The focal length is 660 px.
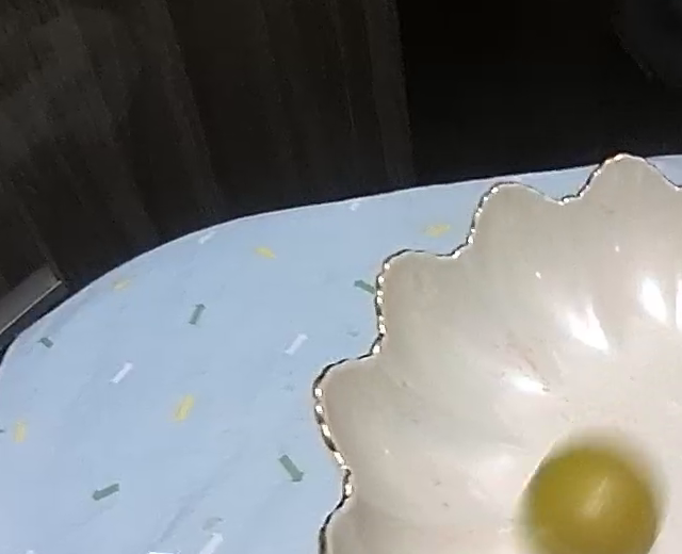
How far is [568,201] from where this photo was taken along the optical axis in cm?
28.2

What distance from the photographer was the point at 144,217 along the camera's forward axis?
57.4 cm

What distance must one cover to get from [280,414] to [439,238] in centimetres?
13.9

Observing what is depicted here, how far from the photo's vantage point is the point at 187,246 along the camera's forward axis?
0.409 metres

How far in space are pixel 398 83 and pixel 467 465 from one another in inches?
20.79

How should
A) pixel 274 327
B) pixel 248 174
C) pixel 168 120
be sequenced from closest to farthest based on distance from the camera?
pixel 274 327, pixel 168 120, pixel 248 174

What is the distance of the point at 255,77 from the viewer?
0.596 meters

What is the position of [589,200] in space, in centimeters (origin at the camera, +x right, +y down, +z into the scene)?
(11.1, -3.7, 28.2)

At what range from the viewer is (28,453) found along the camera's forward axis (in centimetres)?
30.4

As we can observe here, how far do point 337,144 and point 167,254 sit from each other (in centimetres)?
34.8

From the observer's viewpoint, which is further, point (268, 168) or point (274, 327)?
point (268, 168)

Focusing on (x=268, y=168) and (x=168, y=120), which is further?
(x=268, y=168)

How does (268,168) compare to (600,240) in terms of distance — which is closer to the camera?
(600,240)

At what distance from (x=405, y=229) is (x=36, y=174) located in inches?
11.93

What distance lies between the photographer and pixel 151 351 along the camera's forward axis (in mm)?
344

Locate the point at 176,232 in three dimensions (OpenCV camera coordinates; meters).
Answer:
(-0.155, -0.044, 0.606)

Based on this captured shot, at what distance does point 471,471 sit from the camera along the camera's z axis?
24.4 cm

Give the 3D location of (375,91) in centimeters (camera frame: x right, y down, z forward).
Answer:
(3.3, -20.7, 70.8)

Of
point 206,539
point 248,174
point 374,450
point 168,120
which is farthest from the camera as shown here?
point 248,174

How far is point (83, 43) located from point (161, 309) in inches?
9.68

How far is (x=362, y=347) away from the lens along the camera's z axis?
0.317 meters

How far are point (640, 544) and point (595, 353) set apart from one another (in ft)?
0.330

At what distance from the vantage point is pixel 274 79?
0.615 meters
